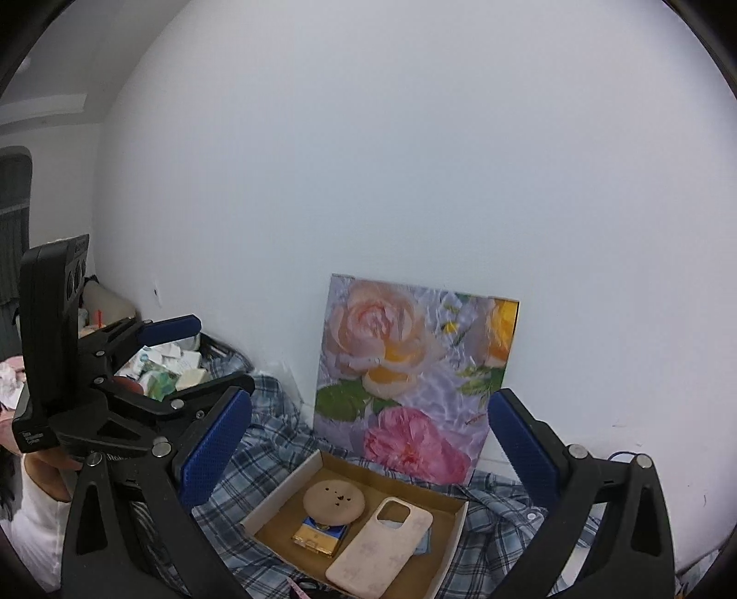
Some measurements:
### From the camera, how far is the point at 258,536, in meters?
Roughly 0.262 m.

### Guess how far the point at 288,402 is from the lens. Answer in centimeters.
Roughly 52.4 cm.

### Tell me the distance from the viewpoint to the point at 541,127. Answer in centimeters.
Roughly 27.7 cm.

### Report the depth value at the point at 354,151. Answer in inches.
Roughly 16.3 in.

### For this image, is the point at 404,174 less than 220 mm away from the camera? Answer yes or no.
No.

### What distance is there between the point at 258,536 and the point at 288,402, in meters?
Roughly 0.287 m.

